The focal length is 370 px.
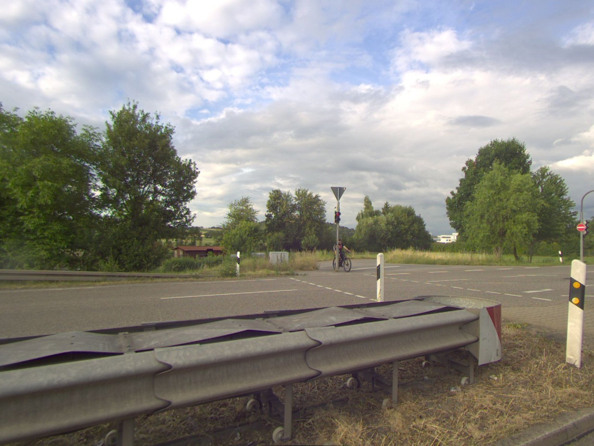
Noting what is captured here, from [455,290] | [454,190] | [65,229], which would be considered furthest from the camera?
[454,190]

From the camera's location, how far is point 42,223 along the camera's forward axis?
14.8 metres

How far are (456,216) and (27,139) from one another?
116 ft

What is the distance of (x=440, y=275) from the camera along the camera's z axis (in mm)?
14814

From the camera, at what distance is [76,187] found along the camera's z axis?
16.1 meters

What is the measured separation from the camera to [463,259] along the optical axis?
86.8ft

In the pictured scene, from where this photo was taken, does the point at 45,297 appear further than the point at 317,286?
No

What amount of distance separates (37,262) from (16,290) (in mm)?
4397

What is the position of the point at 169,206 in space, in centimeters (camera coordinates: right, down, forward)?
(-627, -80, 1828)

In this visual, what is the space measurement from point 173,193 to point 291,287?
9.38 meters

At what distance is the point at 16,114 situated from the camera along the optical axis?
1402 centimetres

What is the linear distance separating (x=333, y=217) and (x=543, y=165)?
28.1 m

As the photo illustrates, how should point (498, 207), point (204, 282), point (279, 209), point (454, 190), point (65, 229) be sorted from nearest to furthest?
1. point (204, 282)
2. point (65, 229)
3. point (498, 207)
4. point (454, 190)
5. point (279, 209)

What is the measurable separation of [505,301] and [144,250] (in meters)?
14.0

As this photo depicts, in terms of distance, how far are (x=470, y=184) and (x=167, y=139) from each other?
104 feet

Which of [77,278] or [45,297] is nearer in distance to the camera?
[45,297]

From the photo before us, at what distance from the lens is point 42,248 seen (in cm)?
1468

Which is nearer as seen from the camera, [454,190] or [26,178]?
[26,178]

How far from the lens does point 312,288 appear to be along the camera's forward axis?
10836mm

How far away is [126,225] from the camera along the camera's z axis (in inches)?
679

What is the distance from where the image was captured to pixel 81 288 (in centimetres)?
1095

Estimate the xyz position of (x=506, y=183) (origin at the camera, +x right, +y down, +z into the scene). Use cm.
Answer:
(1864, -331, 3188)

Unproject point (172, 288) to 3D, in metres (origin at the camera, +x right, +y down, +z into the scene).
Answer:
(-3.60, 1.83, 10.70)
